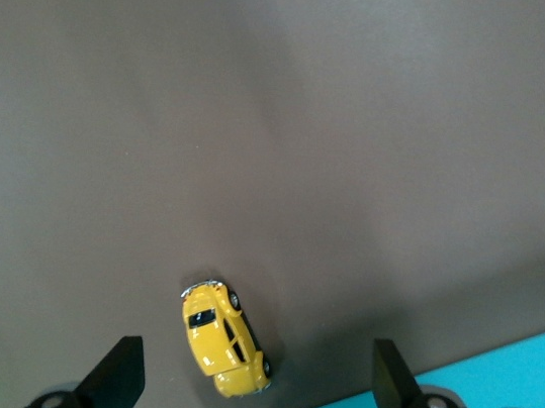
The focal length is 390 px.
Operator: The surface at <531, 214> is how far from the camera?
(a) 53.6 centimetres (b) 28.7 centimetres
Robot: (b) 28.7 centimetres
Operator: The yellow beetle car at <223, 337> is how far from the camera?
(a) 32.0 centimetres (b) 61.4 centimetres
Robot: (a) 32.0 centimetres
Operator: The surface at <218, 326> is how far from the camera?
(a) 63.1 centimetres (b) 31.9 centimetres
Robot: (b) 31.9 centimetres
Operator: The surface at <70, 323> is how far from the camera?
(a) 86.7 centimetres (b) 39.5 centimetres
Robot: (b) 39.5 centimetres
Operator: The surface at <315, 28> is how far from the camera?
(a) 29.0 centimetres (b) 128.2 centimetres (c) 61.0 centimetres
Robot: (a) 29.0 centimetres
Operator: The surface at <436, 178> is how far from the camera?
(a) 59.5 centimetres (b) 119.6 centimetres (c) 29.5 centimetres (d) 240.8 centimetres
Robot: (c) 29.5 centimetres
Operator: What distance separates the yellow beetle car at <223, 337> from the surface at <70, 323>?
(a) 28.7 centimetres (b) 17.9 centimetres
Robot: (b) 17.9 centimetres
